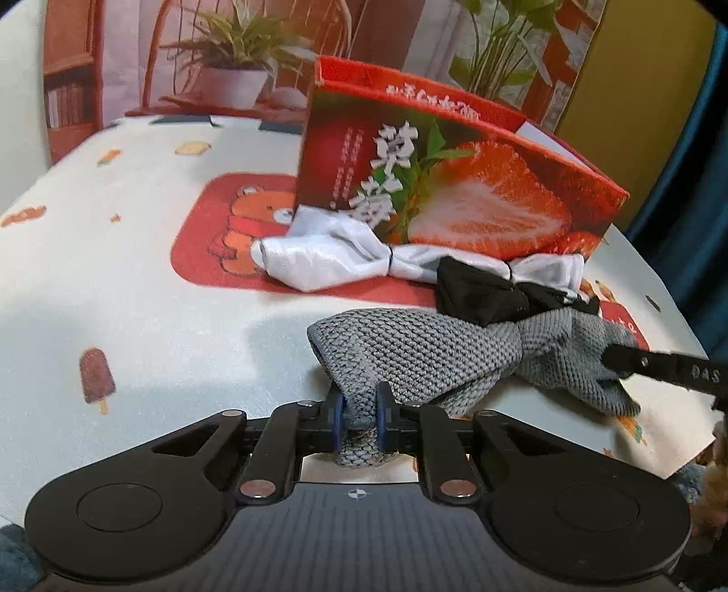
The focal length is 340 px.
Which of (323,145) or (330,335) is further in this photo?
(323,145)

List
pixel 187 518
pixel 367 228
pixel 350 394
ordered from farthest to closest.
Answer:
pixel 367 228 → pixel 350 394 → pixel 187 518

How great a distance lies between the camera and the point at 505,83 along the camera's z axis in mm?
558

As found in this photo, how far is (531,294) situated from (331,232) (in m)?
0.159

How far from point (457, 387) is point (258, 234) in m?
0.191

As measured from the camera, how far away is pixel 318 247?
21.5 centimetres

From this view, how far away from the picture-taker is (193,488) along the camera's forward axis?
0.055 m

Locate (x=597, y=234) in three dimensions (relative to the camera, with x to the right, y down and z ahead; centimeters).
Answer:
(24.2, -7.4, 27.5)

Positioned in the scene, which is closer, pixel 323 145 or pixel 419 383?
pixel 419 383

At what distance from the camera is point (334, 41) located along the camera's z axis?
19.55 inches

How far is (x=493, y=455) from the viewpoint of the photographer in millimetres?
72

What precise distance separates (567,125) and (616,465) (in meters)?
0.847

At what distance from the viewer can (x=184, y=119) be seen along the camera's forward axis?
0.442 meters

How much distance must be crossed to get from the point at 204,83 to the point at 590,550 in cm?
77.1

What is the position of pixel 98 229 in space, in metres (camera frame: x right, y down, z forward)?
(-0.221, -0.067, 0.224)

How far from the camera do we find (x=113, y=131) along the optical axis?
0.372 m

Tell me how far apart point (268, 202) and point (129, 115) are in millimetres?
580

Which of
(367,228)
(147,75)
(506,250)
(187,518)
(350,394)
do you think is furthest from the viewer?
(147,75)

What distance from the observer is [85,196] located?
250mm

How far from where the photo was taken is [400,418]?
0.103 meters

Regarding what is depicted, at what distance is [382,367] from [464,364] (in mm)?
43

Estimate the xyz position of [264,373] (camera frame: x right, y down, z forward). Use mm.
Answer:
(-51, 36, 181)
